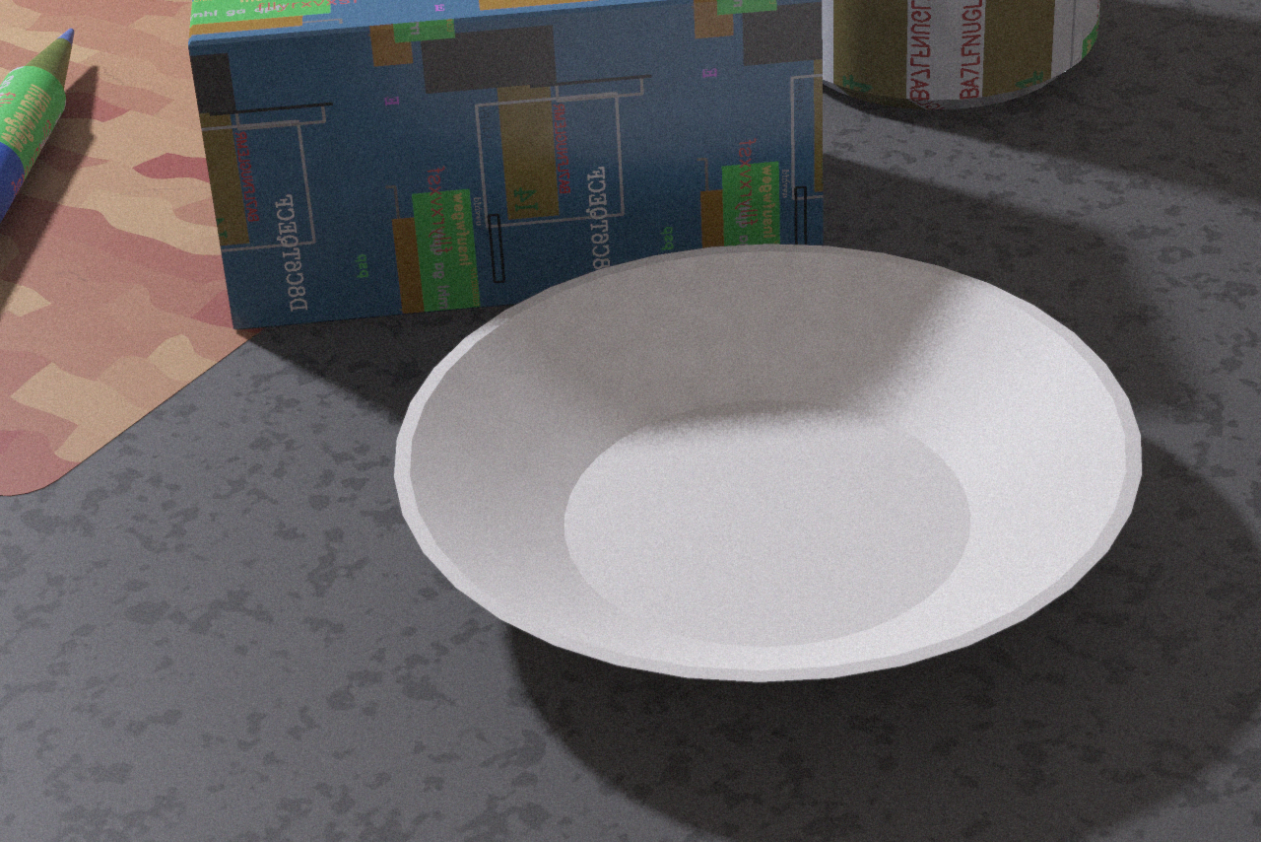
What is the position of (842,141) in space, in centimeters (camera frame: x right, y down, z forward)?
(5.3, -7.0, 64.0)

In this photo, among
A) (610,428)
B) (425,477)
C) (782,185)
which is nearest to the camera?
(425,477)

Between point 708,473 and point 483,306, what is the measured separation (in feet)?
0.28

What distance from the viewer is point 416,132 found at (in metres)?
0.56

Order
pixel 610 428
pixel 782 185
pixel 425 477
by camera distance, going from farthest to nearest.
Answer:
pixel 782 185, pixel 610 428, pixel 425 477

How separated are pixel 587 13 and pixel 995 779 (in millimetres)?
190

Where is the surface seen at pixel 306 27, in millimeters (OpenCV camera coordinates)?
(-68, -83, 542)

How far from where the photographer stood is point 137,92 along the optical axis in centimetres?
67.9

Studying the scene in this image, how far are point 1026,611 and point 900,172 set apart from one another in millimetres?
198

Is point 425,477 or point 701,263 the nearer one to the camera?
point 425,477

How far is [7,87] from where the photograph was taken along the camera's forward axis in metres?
0.65

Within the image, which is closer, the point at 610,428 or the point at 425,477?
the point at 425,477

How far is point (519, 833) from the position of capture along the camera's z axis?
44.5 centimetres

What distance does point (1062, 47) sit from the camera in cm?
64.7

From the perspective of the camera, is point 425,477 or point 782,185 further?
point 782,185

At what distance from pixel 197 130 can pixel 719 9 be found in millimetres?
173

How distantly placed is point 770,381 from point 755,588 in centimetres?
6.7

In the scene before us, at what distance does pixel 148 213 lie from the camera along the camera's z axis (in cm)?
62.6

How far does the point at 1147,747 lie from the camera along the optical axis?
1.494 ft

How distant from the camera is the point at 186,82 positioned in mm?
682

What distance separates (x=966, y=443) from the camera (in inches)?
20.52

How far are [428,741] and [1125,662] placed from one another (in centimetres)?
12.9

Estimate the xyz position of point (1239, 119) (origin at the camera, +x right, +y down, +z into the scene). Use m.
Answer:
(0.152, -0.075, 0.640)
